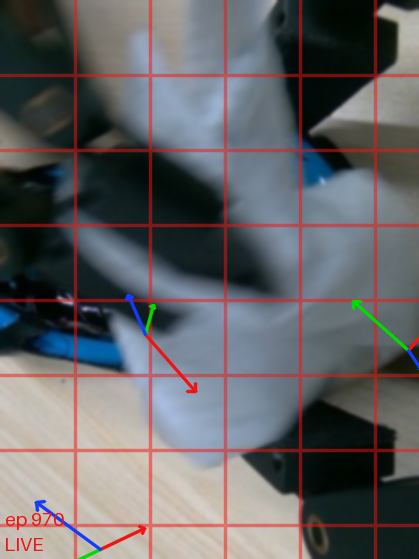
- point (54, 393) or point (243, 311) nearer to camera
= point (243, 311)
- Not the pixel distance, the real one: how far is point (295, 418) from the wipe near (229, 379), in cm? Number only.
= 1.8
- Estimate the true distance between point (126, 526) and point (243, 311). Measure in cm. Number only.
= 12.0
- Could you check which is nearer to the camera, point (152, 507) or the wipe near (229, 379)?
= wipe near (229, 379)
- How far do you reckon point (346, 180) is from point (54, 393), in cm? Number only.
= 14.0
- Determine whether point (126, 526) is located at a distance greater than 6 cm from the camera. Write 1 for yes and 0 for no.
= 1
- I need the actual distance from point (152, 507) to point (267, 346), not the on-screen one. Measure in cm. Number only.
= 10.0
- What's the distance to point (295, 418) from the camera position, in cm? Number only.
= 7.0
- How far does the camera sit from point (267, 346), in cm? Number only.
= 6.2
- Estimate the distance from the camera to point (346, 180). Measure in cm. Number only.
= 6.3
